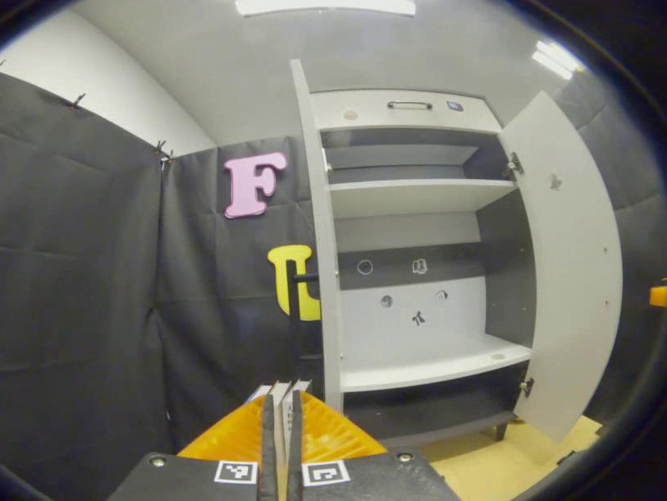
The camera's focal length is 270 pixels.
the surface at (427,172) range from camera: 88.3 centimeters
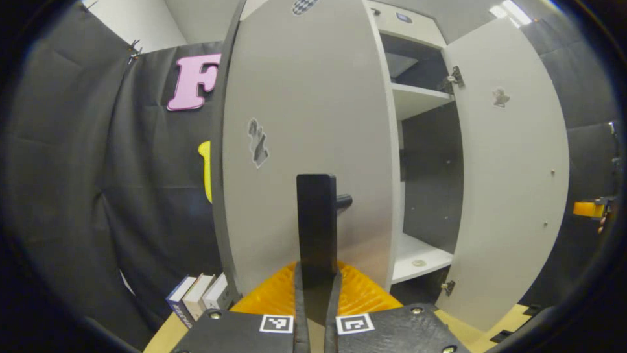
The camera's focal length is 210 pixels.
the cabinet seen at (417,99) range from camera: 44.8 centimeters
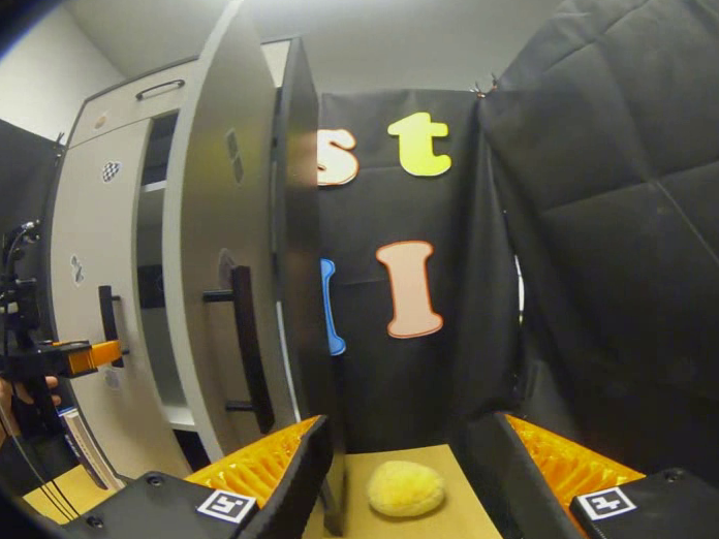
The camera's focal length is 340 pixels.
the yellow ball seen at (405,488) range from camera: 47.1 centimeters
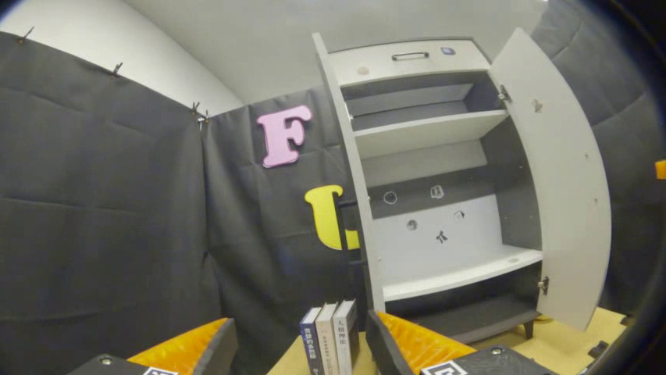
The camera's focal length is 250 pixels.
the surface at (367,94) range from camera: 75.6 centimeters
